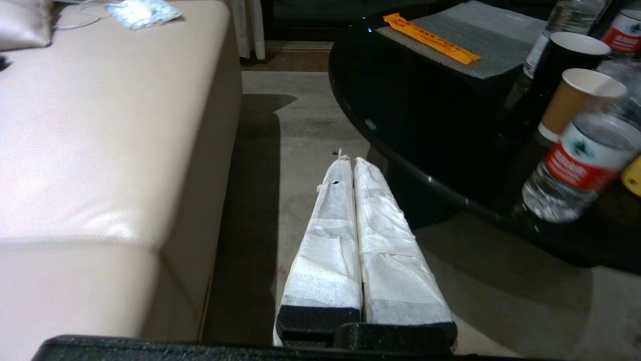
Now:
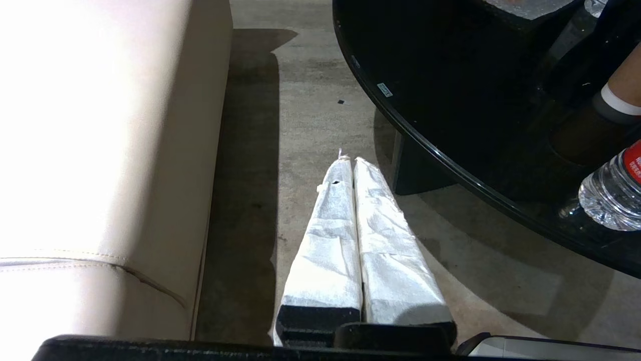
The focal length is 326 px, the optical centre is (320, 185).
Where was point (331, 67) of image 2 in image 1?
[326, 125]
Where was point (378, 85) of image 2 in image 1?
[365, 121]
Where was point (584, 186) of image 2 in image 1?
[524, 188]
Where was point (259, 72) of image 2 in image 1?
[263, 129]
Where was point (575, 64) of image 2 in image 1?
[519, 110]
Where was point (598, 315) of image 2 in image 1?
[581, 341]
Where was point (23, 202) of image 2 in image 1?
[82, 200]
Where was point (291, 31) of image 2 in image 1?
[291, 96]
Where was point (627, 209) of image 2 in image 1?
[555, 198]
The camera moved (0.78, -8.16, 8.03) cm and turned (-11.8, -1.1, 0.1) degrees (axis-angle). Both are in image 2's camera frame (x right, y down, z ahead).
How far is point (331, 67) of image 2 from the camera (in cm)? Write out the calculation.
Match in image 1: (326, 125)
Lens distortion: small
With the camera's turn undone = (326, 125) rotated by (11.8, 1.1, -0.1) degrees = (333, 52)
Parallax in y = 52 - 67 = -15 px
Pixels from centre = 52 - 185 = -133 px
Depth = (focal length * move down - pixels from centre * move ahead) / parallax = (326 * (-8.16) - (-133) * 8.03) / (-15) = (-2660.16 - (-1067.99)) / (-15) = -1592.17 / (-15) = 106.1 cm
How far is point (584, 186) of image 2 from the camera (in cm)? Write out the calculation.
Match in image 1: (524, 188)
Lens distortion: small
With the camera's turn undone = (524, 188) rotated by (11.8, 1.1, -0.1) degrees = (537, 119)
Parallax in y = 119 - 186 = -67 px
Pixels from centre = 119 - 185 = -66 px
Depth = (focal length * move down - pixels from centre * move ahead) / parallax = (326 * (-8.16) - (-66) * 8.03) / (-67) = (-2660.16 - (-529.98)) / (-67) = -2130.18 / (-67) = 31.8 cm
